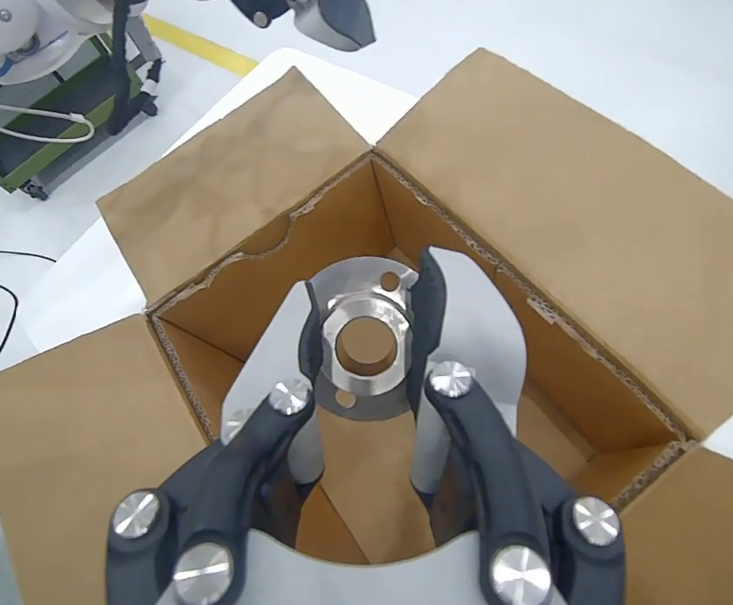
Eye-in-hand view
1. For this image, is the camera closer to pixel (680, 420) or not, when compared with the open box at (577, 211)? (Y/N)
Y.
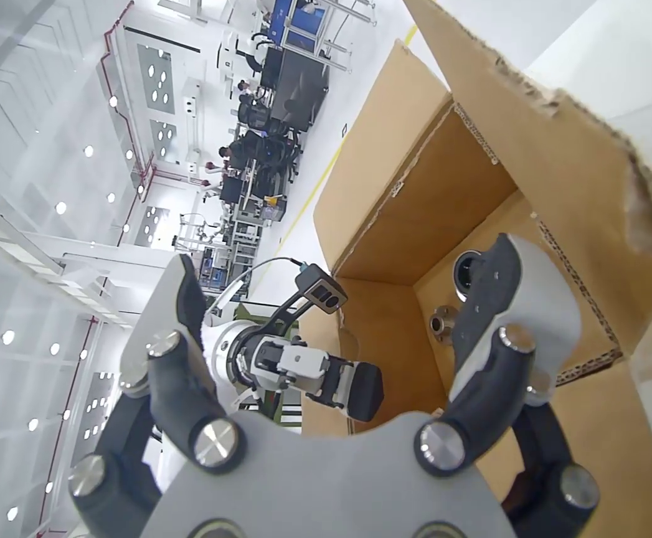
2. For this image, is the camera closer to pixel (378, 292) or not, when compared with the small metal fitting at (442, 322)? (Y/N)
N.
